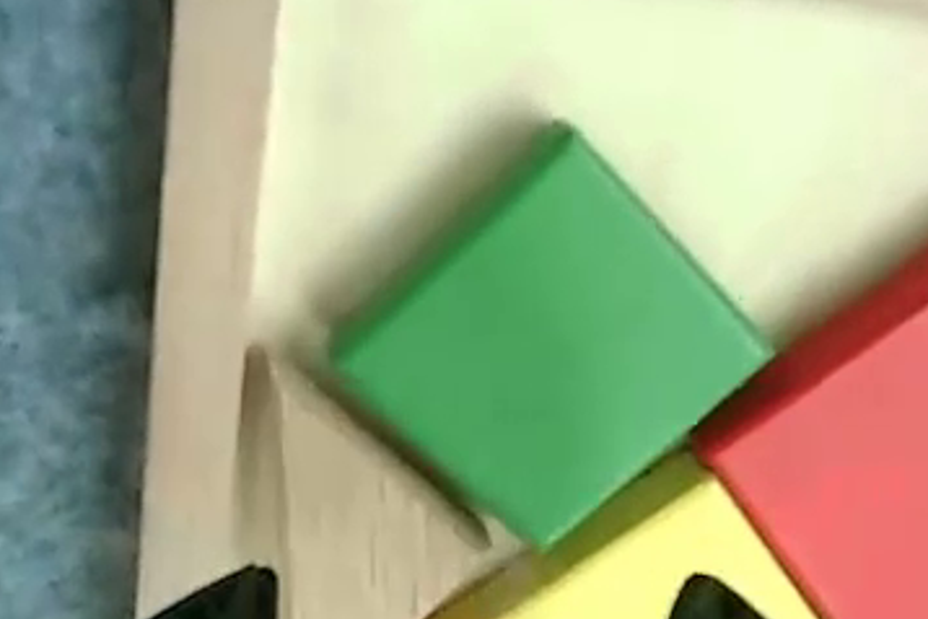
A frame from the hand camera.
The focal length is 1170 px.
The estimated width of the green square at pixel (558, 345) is 35 mm.
